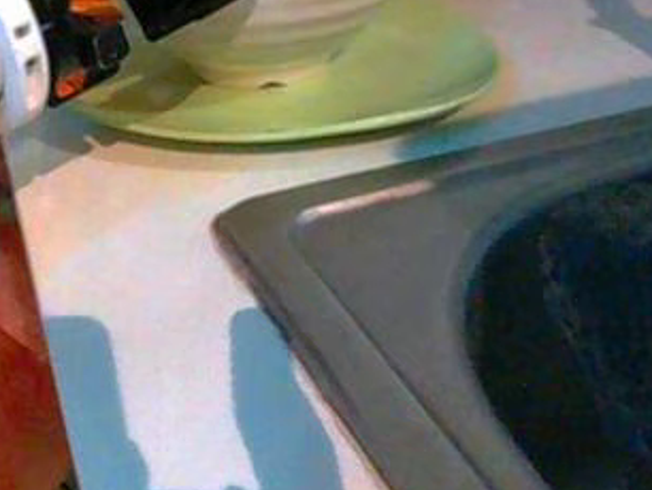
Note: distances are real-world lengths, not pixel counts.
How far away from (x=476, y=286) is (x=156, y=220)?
0.366 feet

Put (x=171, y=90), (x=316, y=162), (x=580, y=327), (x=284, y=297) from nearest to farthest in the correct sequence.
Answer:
(x=580, y=327), (x=284, y=297), (x=316, y=162), (x=171, y=90)

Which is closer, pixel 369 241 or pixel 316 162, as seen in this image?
pixel 369 241

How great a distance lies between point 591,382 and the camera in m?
0.101

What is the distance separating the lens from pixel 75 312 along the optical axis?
10.14 inches

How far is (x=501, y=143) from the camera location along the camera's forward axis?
13.46 inches

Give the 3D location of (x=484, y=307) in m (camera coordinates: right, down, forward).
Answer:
(0.047, 0.018, 0.276)

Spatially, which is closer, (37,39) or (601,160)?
(37,39)

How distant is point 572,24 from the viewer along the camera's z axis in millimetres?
470

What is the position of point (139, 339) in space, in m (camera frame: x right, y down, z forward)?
(-0.054, 0.027, 0.245)

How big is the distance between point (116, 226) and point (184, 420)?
0.105 m

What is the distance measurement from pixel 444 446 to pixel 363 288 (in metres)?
0.066

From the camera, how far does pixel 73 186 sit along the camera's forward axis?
33.1 centimetres

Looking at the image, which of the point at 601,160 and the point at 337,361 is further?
the point at 601,160

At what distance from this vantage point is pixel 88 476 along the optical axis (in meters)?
0.205

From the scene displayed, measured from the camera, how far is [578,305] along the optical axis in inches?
3.96

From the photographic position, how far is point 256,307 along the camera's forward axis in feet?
0.842

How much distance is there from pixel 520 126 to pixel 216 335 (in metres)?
0.175

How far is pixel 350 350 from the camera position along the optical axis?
9.36 inches

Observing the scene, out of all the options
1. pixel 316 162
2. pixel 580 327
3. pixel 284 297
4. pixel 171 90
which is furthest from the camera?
pixel 171 90

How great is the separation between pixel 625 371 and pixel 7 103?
0.200 metres

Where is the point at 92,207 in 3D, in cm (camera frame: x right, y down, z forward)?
(-8.8, -1.4, 31.4)

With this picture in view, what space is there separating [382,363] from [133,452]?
6.8 centimetres
